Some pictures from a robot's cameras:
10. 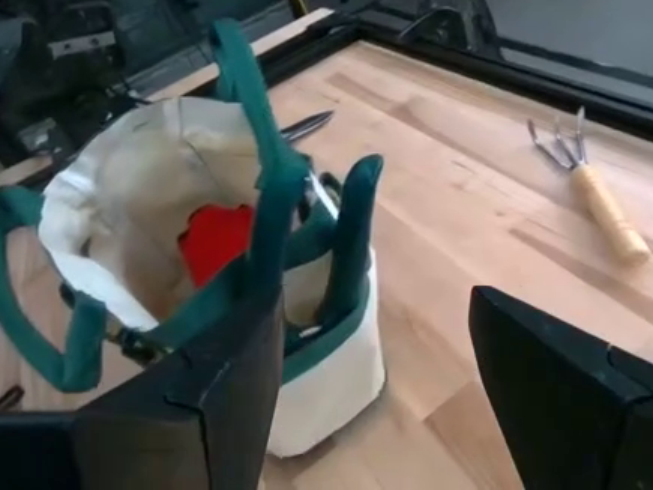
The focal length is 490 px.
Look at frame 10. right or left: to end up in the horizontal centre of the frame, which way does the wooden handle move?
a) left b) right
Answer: a
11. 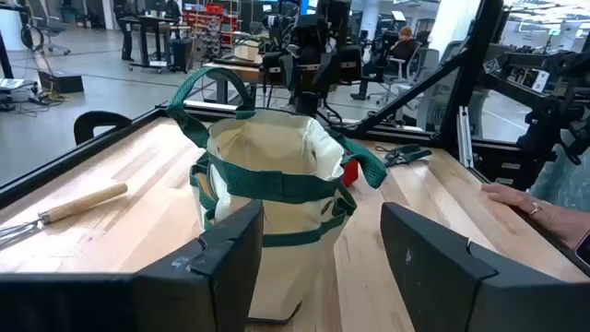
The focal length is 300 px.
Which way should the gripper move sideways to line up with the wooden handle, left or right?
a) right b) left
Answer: b
